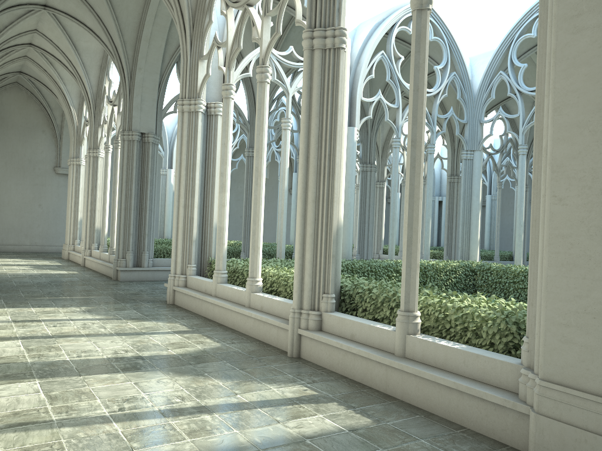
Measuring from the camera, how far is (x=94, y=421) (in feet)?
13.4

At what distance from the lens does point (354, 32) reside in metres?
13.8

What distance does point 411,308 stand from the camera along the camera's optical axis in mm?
5165

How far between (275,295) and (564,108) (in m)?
5.43

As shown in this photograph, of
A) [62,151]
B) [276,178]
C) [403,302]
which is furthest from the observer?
[276,178]

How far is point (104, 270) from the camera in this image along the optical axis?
15.5 m

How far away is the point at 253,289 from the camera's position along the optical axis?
792 cm

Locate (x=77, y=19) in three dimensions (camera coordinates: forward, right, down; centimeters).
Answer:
(1488, -639, -590)

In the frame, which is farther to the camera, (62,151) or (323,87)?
(62,151)

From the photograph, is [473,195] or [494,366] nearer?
[494,366]

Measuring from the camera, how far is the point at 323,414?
14.6ft

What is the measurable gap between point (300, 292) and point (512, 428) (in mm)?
3068

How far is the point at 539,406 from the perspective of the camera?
363 centimetres

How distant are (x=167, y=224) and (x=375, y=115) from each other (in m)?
10.5

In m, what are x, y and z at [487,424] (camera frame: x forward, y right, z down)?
(4.12, 1.47, 1.57)

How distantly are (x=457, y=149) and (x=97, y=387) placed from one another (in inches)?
747

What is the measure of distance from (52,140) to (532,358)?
2538 centimetres

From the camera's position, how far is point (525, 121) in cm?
1356

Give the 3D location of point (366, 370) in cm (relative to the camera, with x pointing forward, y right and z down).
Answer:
(537, 68, 149)

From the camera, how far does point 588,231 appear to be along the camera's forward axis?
3.45m

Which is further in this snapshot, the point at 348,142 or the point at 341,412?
the point at 348,142

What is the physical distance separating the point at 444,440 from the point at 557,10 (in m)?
3.27

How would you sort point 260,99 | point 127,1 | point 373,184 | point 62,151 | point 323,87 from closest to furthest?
point 323,87 < point 260,99 < point 127,1 < point 373,184 < point 62,151
